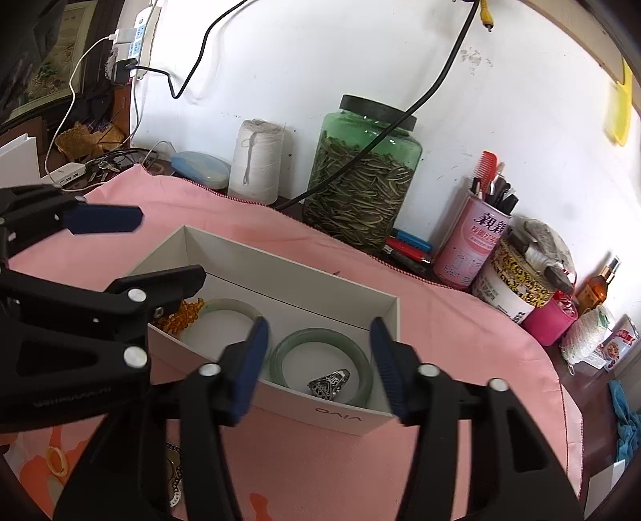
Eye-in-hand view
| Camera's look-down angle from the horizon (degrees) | 38 degrees |
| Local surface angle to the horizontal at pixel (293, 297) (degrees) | 86 degrees |
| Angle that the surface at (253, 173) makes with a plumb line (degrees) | 8 degrees |
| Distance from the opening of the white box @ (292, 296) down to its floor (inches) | 1.7 inches |
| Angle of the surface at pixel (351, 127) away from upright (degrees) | 8 degrees |
